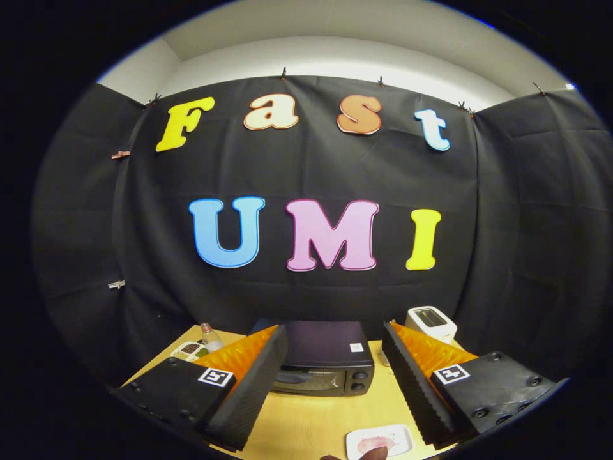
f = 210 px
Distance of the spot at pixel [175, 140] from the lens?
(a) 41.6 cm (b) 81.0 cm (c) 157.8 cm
(b) 81.0 cm
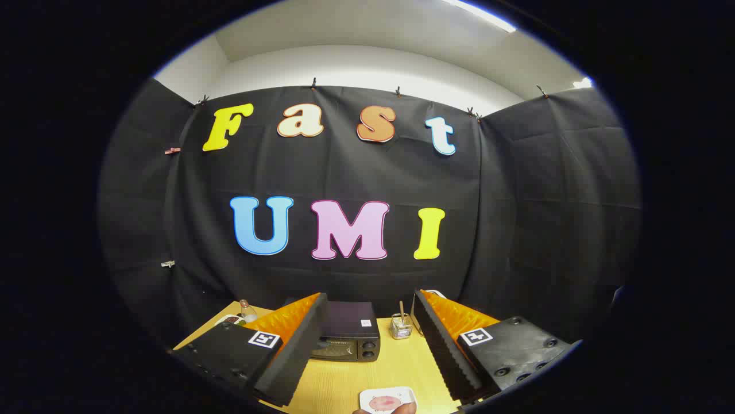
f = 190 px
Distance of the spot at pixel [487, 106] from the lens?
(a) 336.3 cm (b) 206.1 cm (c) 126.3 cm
(c) 126.3 cm
